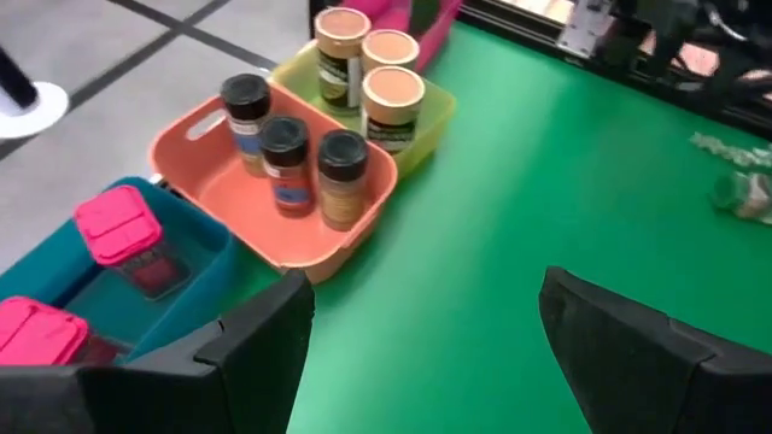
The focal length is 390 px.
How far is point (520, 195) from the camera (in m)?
0.461
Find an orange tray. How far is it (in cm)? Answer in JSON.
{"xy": [197, 162], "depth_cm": 40.6}
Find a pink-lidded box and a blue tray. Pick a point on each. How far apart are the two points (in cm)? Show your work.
Pink-lidded box: at (116, 222), depth ≈ 30.2 cm
Blue tray: at (54, 276), depth ≈ 32.5 cm
Difference in the image plane ≈ 8.2 cm
Depth difference = 32.5 − 30.2 = 2.3 cm
Distance = √(difference in the image plane² + depth difference²) = √(8.2² + 2.3²) = 8.5 cm
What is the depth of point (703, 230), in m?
0.455
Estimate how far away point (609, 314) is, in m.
0.076
